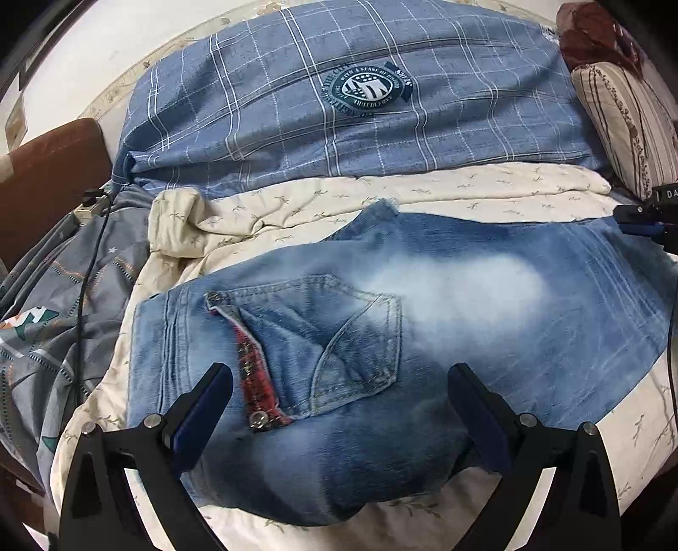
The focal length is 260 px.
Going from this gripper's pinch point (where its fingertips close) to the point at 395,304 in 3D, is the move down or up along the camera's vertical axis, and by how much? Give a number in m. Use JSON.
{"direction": "up", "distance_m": 0.026}

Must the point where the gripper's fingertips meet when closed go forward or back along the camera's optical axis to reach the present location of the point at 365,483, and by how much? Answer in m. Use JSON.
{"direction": "back", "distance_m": 0.049}

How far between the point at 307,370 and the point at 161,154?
45.8cm

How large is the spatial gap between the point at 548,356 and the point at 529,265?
8.9 cm

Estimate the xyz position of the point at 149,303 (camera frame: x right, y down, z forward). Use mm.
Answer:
(-166, 10, 185)

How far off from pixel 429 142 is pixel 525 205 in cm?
19.3

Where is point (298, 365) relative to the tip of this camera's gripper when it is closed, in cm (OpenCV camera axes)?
(-2.1, 0.5, 0.3)

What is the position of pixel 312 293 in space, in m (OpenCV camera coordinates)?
(-0.018, 0.002, 0.184)

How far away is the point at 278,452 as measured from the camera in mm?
97

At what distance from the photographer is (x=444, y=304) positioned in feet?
0.552

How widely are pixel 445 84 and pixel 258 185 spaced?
38.8cm

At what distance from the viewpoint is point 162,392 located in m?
0.132

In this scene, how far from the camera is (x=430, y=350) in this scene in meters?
0.145

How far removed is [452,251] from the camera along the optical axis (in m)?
0.204

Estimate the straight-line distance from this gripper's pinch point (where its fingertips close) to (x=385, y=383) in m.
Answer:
0.030

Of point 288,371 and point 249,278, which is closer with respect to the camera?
point 288,371

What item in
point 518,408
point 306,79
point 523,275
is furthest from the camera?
point 306,79

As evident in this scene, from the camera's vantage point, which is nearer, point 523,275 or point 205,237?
point 523,275

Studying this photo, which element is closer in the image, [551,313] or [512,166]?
[551,313]

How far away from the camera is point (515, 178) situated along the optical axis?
31.0 centimetres

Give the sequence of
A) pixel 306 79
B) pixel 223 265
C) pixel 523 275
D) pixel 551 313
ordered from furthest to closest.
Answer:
pixel 306 79 > pixel 223 265 > pixel 523 275 > pixel 551 313

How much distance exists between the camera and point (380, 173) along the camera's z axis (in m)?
0.380

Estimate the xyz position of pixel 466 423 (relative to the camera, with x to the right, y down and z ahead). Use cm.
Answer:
(4.9, 5.0, 8.0)

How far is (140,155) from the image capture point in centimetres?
32.4

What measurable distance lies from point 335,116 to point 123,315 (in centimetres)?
40.9

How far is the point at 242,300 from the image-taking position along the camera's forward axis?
0.180m

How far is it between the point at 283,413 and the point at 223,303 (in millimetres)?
98
